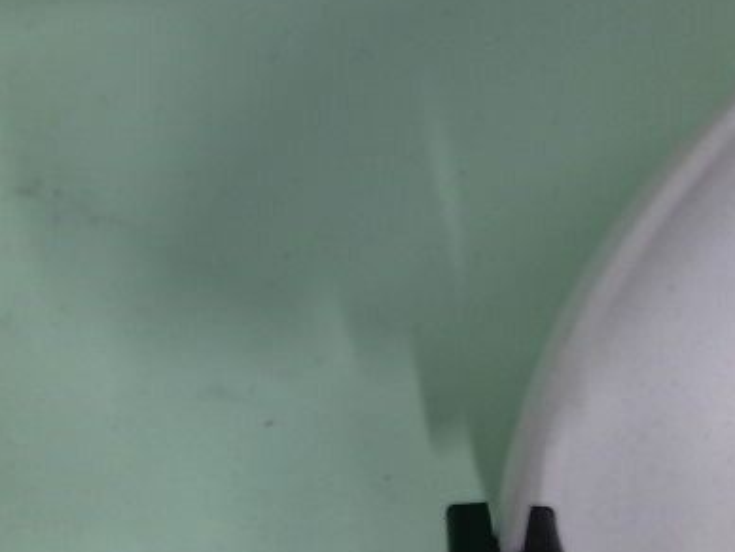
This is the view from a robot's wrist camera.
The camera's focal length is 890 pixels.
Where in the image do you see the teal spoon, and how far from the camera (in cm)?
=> No teal spoon in view, so I can't say.
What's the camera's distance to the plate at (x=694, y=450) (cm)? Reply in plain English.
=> The camera's distance to the plate at (x=694, y=450) comes out to 17.6 cm.
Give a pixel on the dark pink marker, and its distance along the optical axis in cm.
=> This photo doesn't show any dark pink marker.
